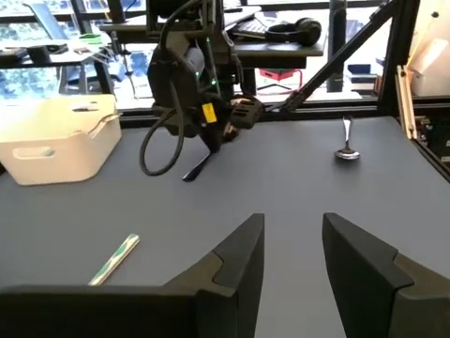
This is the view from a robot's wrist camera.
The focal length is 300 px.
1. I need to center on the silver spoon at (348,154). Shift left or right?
Right.
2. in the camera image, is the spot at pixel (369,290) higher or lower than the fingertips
Lower.
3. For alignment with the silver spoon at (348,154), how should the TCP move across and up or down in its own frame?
0.129 m to the right, 0.091 m down.
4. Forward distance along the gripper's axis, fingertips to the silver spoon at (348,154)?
About 0.394 m.
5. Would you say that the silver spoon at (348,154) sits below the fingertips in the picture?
No.
